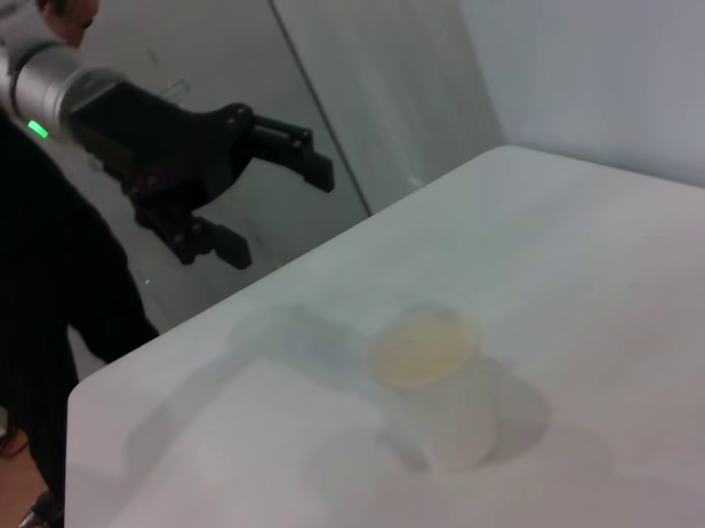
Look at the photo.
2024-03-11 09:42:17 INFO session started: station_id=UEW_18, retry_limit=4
> Point (622,179) vs point (214,420): is the first one nearer the camera? Answer yes or no.
no
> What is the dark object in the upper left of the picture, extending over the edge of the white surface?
A black robotic gripper
> how far away is the cup at (435,380) from the camera in this shot
37.2cm
> How far is point (622,179) away from the cup at (435,380)?
37.7cm
> Tell me how far into the scene point (101,454) sits, measured from the camera.
58.3cm
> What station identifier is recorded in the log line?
UEW_18
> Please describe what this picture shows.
The picture shows a white table with a pale cup on it, a robotic arm with a black gripper at the upper left, and a person in dark clothing partly visible behind the arm.
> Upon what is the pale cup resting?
The cup is resting on a white table.
